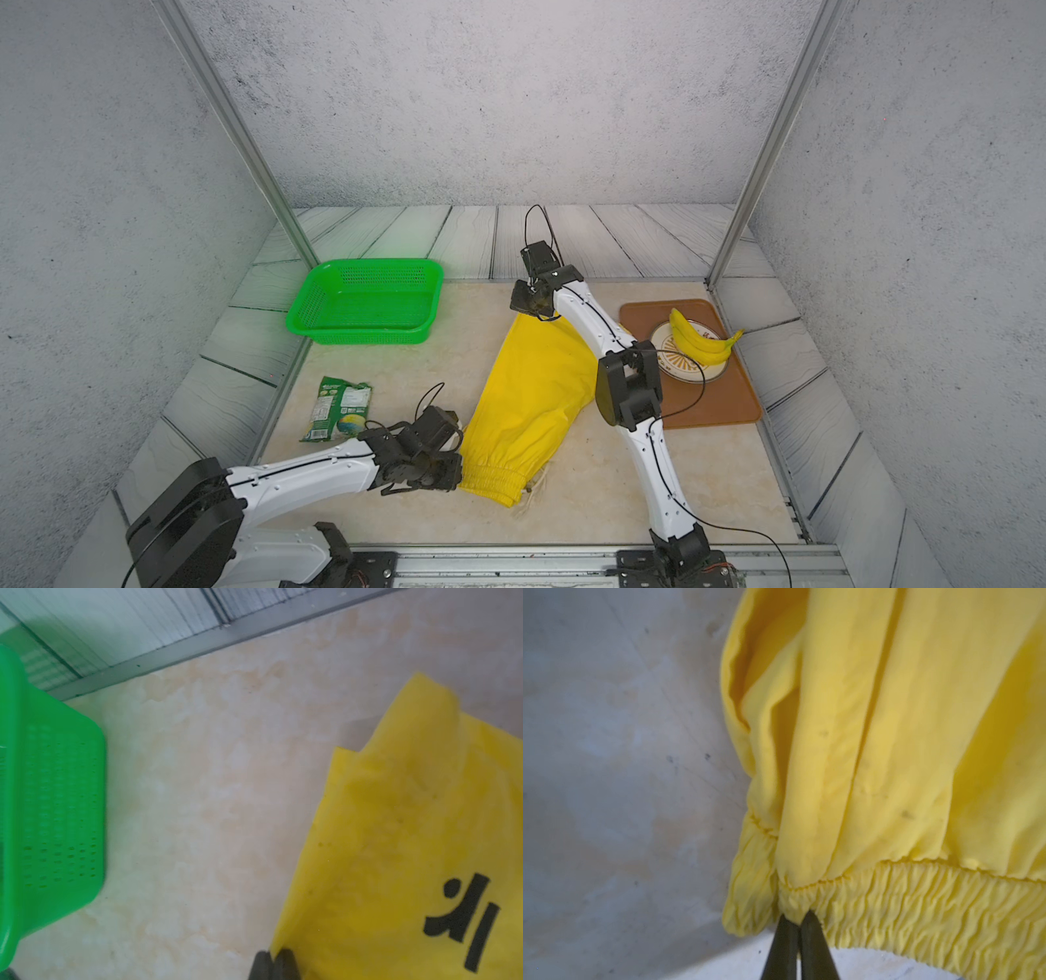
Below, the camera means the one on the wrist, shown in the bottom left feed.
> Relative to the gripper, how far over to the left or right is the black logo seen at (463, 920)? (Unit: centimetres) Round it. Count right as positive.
+10
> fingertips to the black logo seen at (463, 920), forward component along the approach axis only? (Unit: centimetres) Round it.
4
